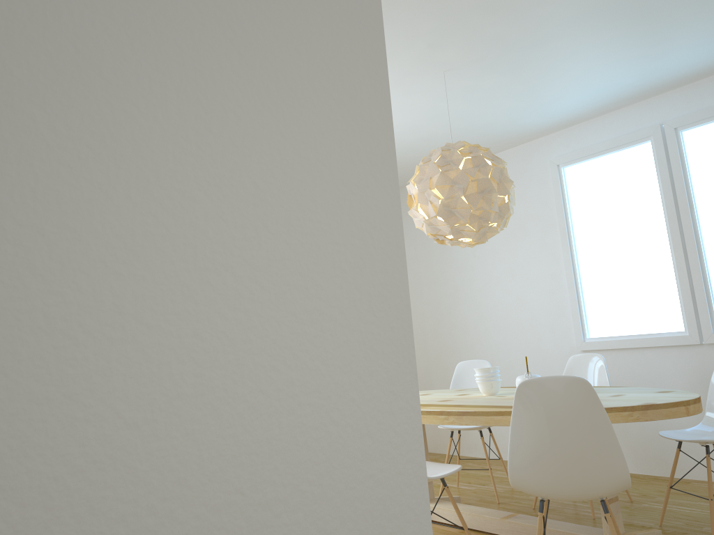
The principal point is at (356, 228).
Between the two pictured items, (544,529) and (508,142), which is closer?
(544,529)

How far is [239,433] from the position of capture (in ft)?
1.06

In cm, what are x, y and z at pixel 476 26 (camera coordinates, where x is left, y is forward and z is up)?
(-64, 333, 109)

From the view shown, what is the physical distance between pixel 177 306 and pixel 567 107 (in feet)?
15.5

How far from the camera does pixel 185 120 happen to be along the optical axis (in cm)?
34

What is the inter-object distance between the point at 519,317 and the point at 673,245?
1452 mm

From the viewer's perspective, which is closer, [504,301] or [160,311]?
[160,311]

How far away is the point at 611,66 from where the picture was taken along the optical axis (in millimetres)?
3975

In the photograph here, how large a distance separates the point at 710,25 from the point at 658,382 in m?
2.43

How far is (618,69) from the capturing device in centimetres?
403

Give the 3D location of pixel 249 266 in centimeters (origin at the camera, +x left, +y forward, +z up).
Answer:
(6, 35, -2)

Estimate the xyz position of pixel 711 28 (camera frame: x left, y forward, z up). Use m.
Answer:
(-2.05, 3.56, 1.16)

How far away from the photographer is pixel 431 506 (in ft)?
12.1

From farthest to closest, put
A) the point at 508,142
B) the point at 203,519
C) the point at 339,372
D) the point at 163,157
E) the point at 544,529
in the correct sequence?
the point at 508,142 → the point at 544,529 → the point at 339,372 → the point at 163,157 → the point at 203,519

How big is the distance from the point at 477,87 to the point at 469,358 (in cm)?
271

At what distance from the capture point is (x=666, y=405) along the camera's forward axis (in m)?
2.60

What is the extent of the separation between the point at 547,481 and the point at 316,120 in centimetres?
225

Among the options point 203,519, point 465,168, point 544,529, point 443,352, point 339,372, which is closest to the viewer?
point 203,519

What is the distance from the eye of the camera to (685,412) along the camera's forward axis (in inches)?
103

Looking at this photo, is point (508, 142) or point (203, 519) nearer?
point (203, 519)

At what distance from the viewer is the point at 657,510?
11.7 ft

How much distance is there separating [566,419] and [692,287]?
8.50ft

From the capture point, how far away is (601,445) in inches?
86.8
